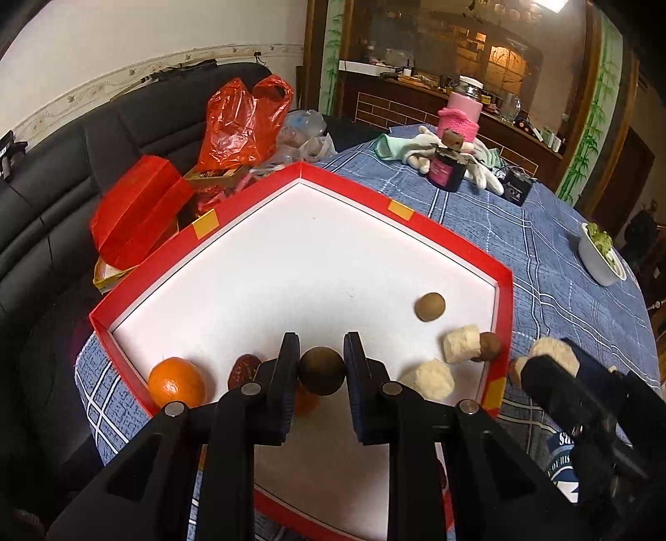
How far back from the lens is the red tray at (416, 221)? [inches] 9.6 in
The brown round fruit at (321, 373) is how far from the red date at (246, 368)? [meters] 0.052 m
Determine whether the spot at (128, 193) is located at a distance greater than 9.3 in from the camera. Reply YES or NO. YES
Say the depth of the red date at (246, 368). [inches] 5.3 in
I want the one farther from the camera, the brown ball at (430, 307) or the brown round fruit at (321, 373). the brown ball
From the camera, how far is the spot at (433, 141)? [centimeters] 33.6 cm
